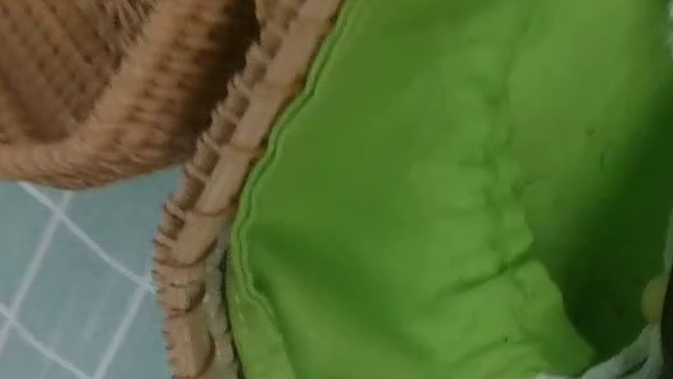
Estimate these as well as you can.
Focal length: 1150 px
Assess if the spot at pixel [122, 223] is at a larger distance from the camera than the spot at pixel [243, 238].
yes
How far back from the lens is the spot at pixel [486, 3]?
0.259 meters
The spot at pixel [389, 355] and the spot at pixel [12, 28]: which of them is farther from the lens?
the spot at pixel [12, 28]
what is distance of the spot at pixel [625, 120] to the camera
0.286 meters
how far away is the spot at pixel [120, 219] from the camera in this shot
0.408 meters
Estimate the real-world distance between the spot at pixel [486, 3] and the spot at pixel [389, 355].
0.084 meters
